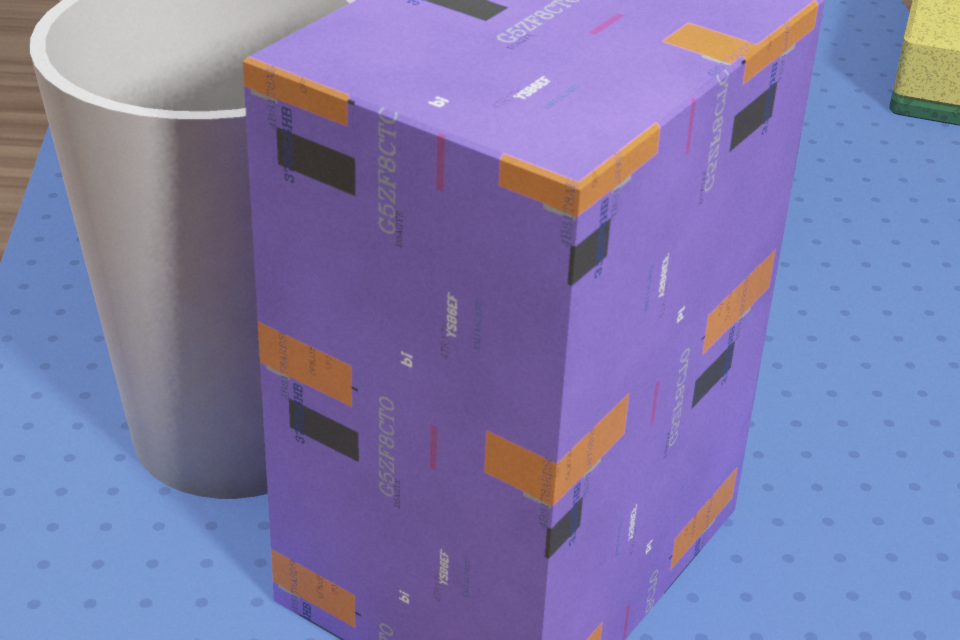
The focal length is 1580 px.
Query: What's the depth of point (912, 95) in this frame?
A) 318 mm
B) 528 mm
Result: B) 528 mm
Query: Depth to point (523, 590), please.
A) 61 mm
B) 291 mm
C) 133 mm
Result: B) 291 mm
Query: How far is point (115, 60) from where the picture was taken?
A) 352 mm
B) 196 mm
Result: A) 352 mm
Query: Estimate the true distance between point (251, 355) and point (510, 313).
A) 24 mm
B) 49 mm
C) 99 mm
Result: C) 99 mm
